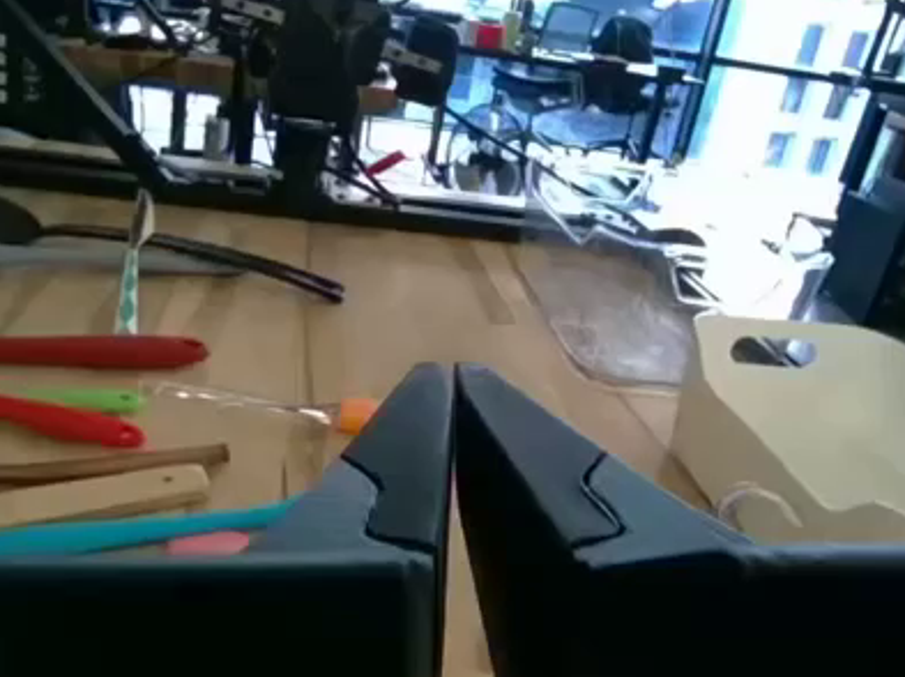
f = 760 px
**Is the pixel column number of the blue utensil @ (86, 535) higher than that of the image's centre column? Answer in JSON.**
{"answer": "no"}

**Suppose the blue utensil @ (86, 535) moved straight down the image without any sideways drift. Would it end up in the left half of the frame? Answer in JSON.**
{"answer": "yes"}

